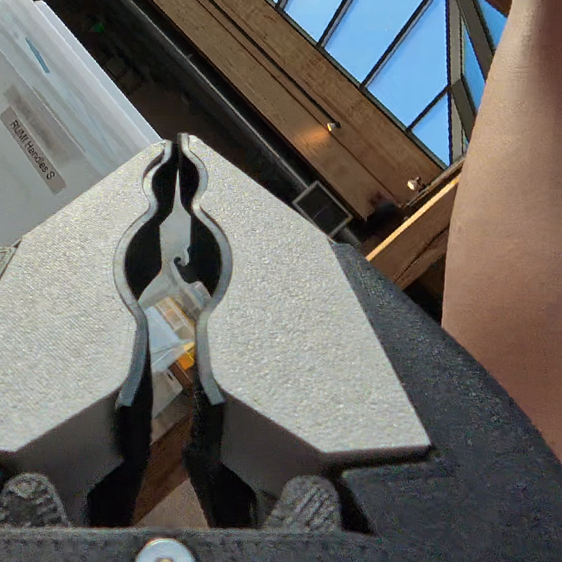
### Pick the nearer of pixel <183, 498> and pixel <335, 460>.
Pixel <335, 460>

### Could you estimate how far pixel <422, 509> is from the camera?
6.7 cm

### What is the depth value of pixel <61, 468>?
6.8 cm

### Pixel <554, 214> or pixel <120, 450>: which one is farther away from the camera?
Pixel <554, 214>

### How much is the distance from pixel <61, 468> to pixel <120, 450>?
0.9 cm

### how far between pixel <183, 498> and pixel <422, 509>
369.7 cm

